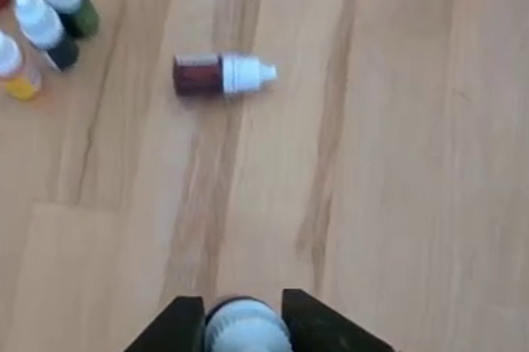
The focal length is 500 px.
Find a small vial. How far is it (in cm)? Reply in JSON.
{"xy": [210, 74], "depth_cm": 23.0}
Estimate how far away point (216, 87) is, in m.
0.233
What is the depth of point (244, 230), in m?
0.233
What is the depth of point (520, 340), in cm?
21.4
